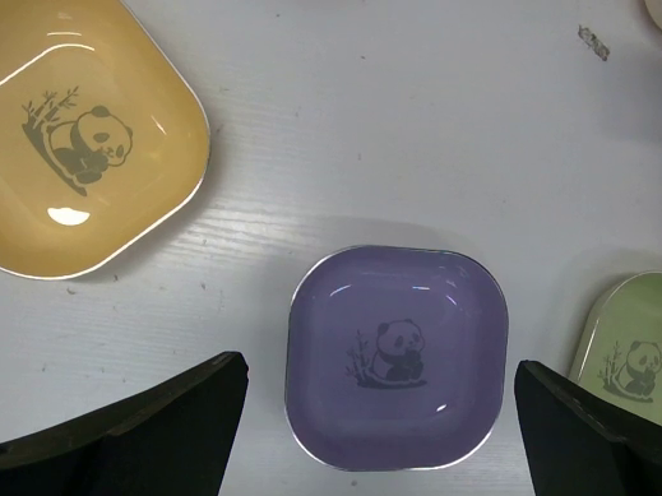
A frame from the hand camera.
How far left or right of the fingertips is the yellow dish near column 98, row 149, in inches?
Left: 6.8 in.
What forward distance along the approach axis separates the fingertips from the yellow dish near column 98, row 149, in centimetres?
17.6 cm.
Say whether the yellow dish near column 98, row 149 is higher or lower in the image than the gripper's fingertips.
Higher.
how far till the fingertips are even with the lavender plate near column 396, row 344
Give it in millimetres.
120 mm.
